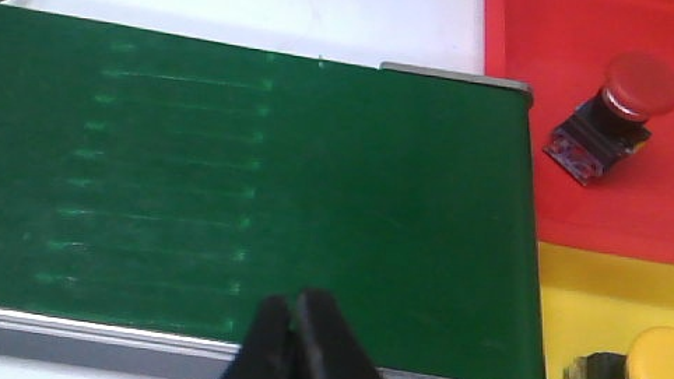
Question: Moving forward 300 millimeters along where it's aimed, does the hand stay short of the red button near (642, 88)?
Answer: No.

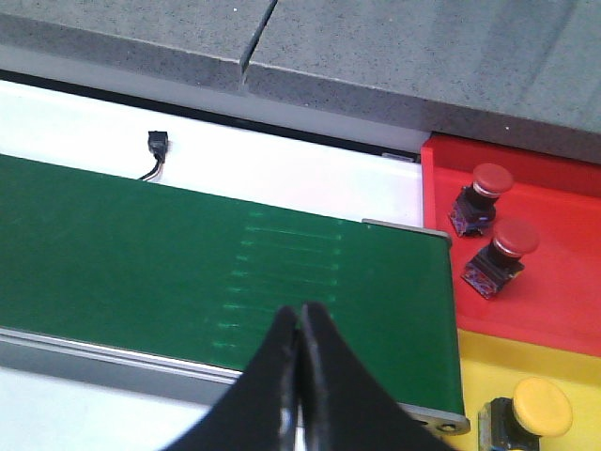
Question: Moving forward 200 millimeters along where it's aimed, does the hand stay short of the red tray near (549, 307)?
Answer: Yes.

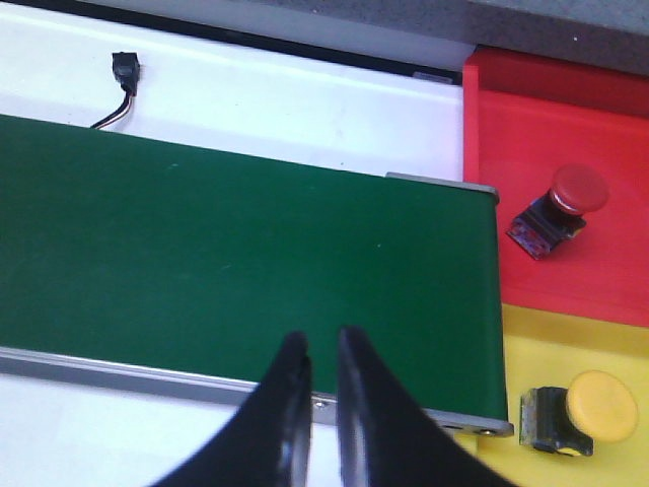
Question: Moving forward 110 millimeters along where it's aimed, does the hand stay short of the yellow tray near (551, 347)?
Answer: Yes.

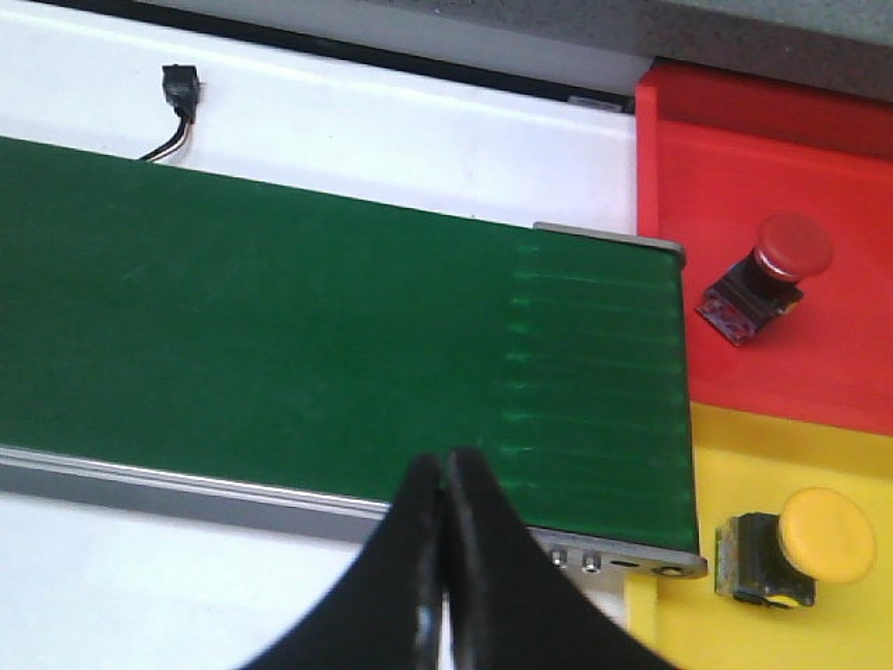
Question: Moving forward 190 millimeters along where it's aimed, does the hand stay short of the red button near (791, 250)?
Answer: Yes.

